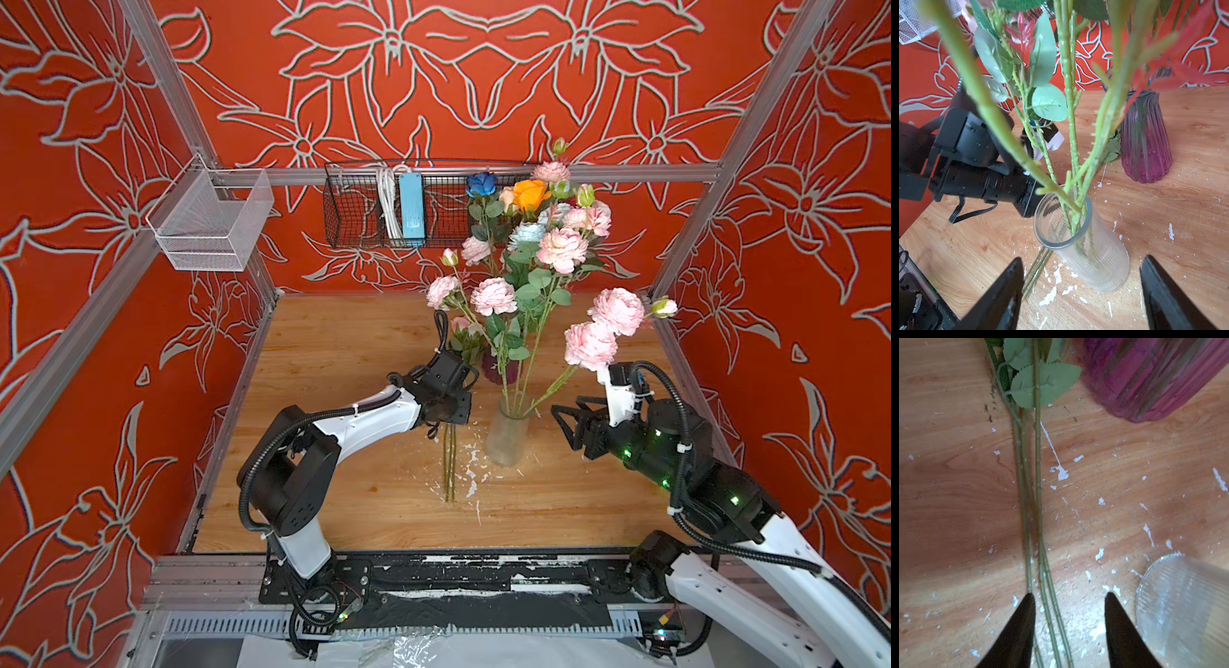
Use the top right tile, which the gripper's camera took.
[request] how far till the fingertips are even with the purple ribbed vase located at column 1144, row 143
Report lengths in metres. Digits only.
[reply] 0.246
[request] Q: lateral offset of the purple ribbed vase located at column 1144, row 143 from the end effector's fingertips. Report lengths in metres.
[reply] 0.113 right
